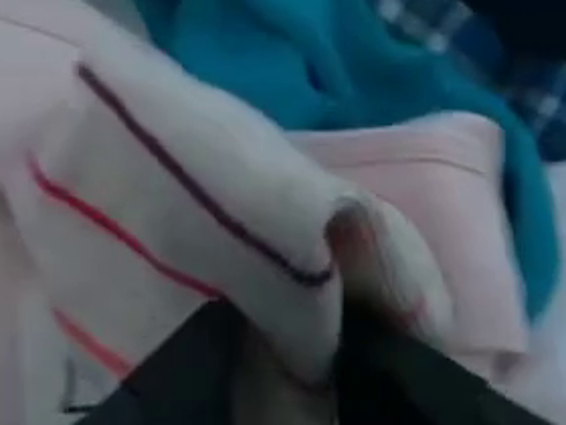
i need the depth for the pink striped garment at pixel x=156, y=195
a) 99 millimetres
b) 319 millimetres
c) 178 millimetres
a
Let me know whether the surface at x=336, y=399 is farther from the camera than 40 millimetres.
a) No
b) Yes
b
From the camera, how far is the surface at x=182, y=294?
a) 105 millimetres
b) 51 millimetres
a
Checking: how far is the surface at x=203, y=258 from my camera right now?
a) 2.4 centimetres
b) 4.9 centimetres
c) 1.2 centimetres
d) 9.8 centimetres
d
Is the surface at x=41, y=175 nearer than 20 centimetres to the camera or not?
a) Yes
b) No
a
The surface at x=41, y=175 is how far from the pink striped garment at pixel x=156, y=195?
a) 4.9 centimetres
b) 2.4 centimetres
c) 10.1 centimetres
b
